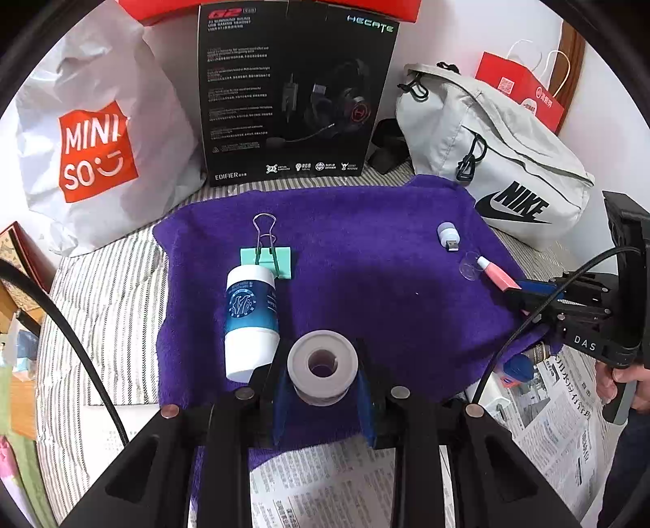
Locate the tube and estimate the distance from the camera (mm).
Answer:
(494, 274), 197 mm

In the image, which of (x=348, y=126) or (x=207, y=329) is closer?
(x=207, y=329)

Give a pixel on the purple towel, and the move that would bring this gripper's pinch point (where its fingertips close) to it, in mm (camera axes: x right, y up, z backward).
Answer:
(366, 284), offset (40, 32, -84)

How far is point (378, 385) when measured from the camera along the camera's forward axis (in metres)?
0.082

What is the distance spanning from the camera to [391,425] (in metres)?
0.066

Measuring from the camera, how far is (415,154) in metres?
0.316

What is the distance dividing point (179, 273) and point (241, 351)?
0.081 metres

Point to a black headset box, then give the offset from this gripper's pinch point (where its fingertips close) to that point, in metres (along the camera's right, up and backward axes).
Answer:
(293, 94), offset (-0.030, 0.237, -0.080)

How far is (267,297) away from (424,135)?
30.0 centimetres

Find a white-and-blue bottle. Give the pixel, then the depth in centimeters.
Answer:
[251, 321], 14.5 centimeters

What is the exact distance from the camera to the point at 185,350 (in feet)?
0.439

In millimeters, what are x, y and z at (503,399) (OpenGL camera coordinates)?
(134, -86, -131)

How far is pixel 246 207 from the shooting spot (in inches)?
8.61

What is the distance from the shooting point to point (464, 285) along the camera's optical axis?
23.0cm

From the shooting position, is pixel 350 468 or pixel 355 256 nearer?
pixel 350 468

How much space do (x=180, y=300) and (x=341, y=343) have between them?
0.117 m

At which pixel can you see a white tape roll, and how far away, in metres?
(323, 368), 0.113 metres

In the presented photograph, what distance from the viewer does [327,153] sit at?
28.9 centimetres

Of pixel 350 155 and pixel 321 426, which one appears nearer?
pixel 321 426

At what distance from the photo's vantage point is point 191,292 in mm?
167

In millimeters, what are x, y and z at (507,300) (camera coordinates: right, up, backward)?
(175, -17, -187)

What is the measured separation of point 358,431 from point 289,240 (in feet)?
0.575

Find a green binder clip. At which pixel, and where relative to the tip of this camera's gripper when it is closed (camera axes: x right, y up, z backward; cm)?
(266, 258), offset (-4.4, 5.4, -6.8)
